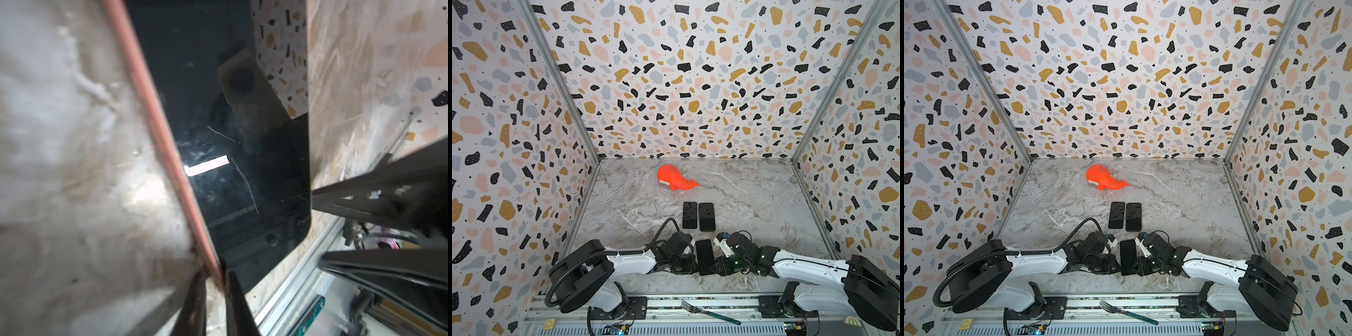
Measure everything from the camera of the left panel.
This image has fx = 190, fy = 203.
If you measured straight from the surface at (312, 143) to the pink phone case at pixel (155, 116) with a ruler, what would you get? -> Approximately 127 millimeters.
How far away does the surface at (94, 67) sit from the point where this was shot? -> It's about 50 millimeters away.
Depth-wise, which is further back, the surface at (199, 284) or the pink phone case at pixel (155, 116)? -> The surface at (199, 284), by depth.
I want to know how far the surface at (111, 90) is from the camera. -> Close to 54 millimeters.
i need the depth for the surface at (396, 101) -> About 325 millimeters from the camera.
